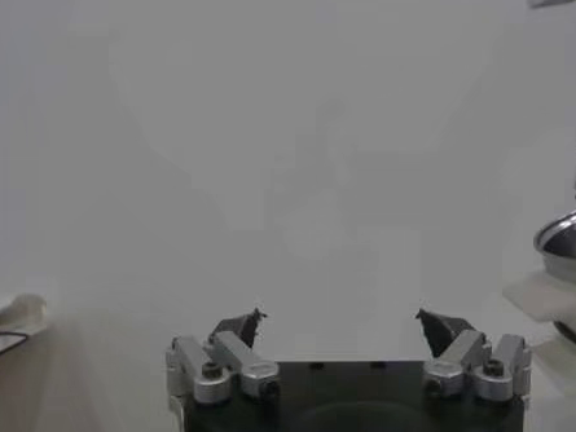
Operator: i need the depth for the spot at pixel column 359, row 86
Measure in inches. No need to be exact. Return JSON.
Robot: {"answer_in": 23}
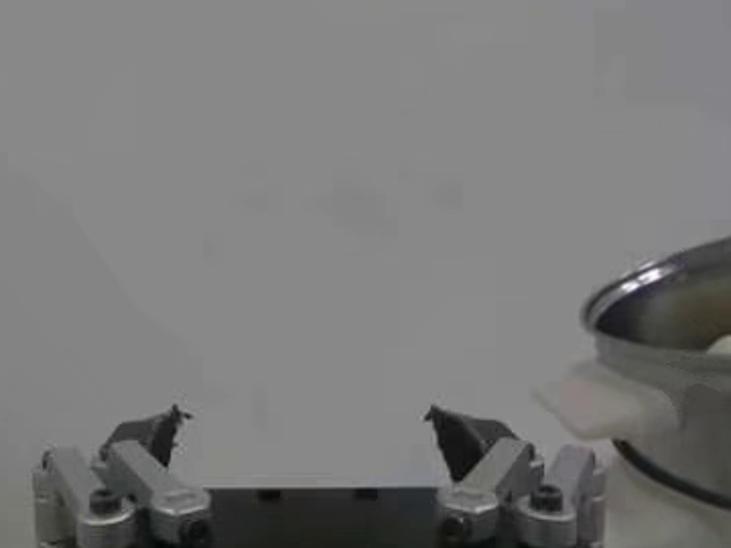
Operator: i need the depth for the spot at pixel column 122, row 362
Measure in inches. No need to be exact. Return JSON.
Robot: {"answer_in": 24}
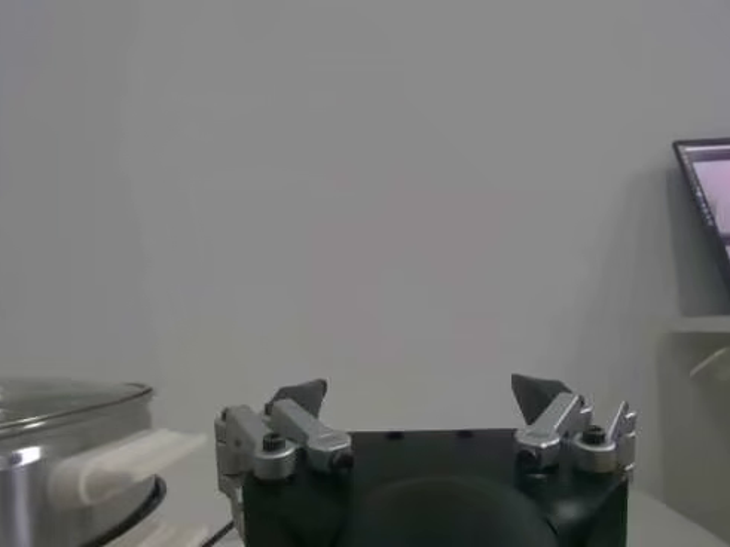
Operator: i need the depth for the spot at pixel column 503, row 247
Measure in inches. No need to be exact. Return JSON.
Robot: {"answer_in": 25}
